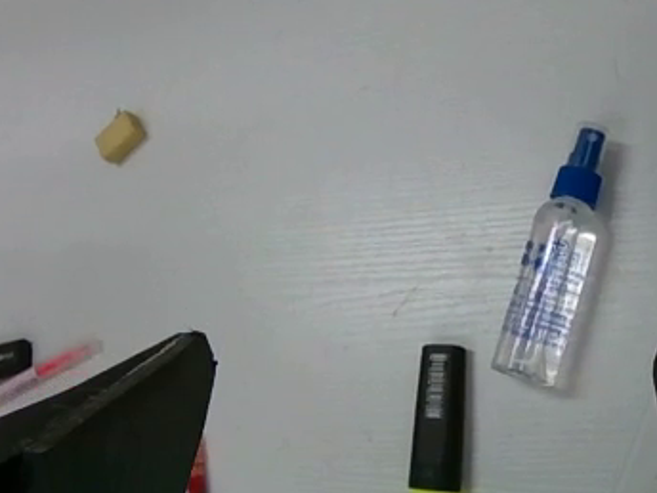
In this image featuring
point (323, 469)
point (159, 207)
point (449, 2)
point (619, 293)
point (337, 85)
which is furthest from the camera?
point (159, 207)

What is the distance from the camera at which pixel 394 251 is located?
425 millimetres

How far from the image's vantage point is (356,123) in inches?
18.07

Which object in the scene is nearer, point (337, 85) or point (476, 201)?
point (476, 201)

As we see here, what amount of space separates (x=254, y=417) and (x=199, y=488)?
0.06 metres

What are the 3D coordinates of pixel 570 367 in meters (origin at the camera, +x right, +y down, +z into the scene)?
(0.118, 0.060, 0.358)

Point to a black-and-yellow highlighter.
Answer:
(436,448)

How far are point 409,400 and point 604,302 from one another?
11.5cm

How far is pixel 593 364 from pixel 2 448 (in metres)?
0.31

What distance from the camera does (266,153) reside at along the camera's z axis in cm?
48.9

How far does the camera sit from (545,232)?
0.36 metres

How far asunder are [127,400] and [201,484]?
0.36 metres

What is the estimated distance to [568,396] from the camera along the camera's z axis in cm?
35.6

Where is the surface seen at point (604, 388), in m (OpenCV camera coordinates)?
(0.132, 0.068, 0.347)

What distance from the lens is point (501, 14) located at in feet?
1.39

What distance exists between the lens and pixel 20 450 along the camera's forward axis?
0.305ft

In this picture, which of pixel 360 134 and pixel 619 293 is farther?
pixel 360 134

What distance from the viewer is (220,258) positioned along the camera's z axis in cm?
48.9

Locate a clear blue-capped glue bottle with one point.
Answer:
(549, 291)
